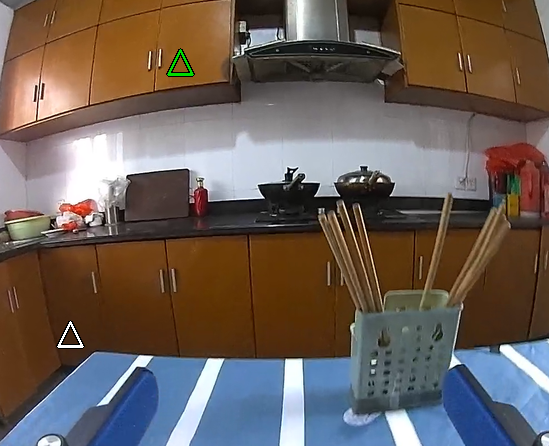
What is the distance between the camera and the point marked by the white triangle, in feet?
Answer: 5.0
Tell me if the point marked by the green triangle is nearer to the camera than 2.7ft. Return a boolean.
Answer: false
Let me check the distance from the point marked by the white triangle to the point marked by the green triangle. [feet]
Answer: 4.9
